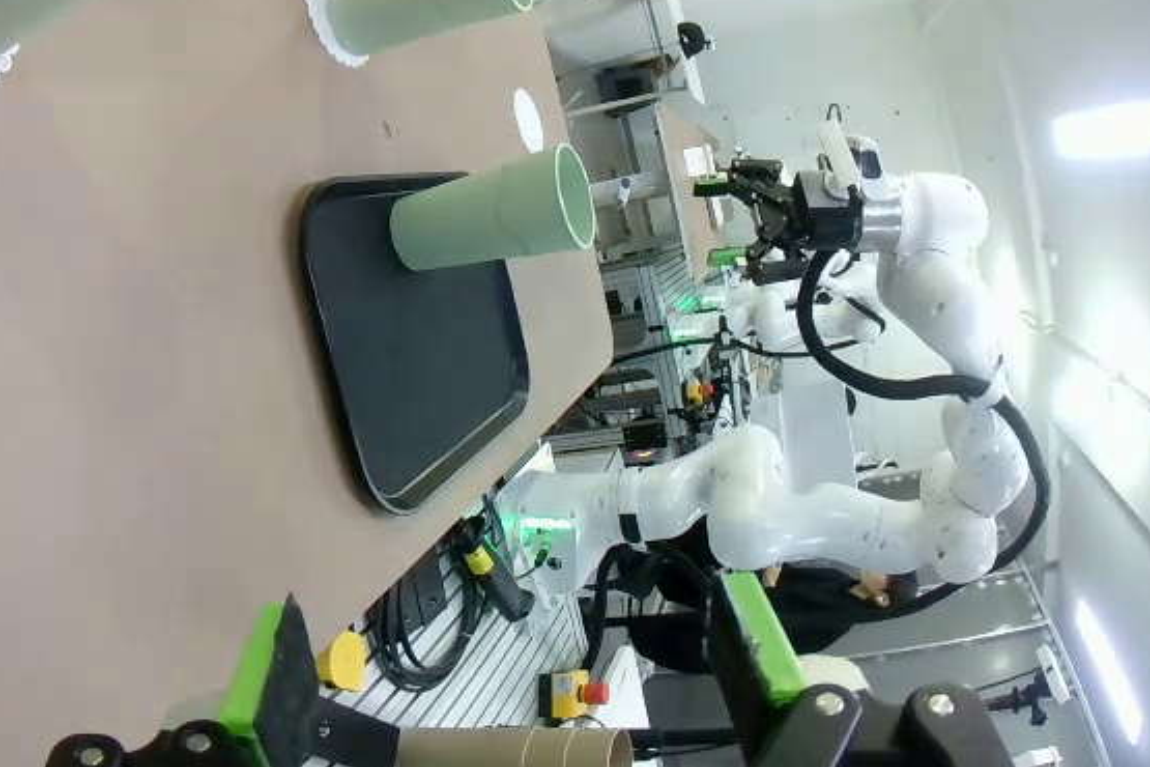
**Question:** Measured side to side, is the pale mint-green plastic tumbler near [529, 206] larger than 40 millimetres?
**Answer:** Yes

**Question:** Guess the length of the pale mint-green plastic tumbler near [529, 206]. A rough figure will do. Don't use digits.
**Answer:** One hundred seventy millimetres

